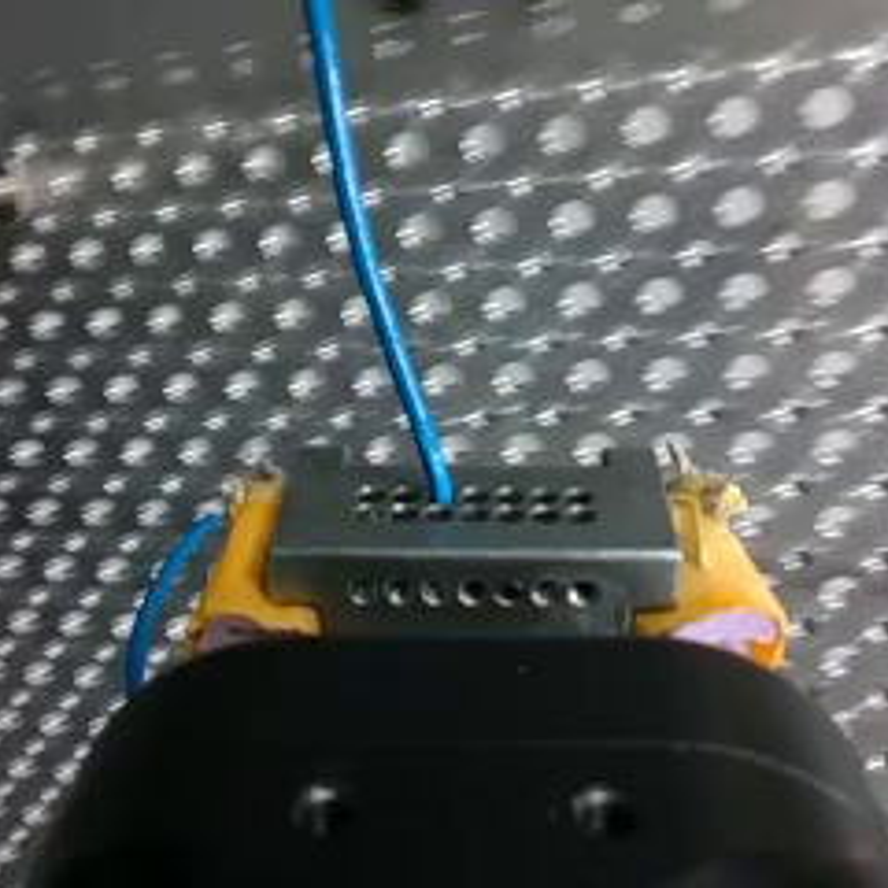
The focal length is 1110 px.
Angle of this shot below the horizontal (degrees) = 64 deg
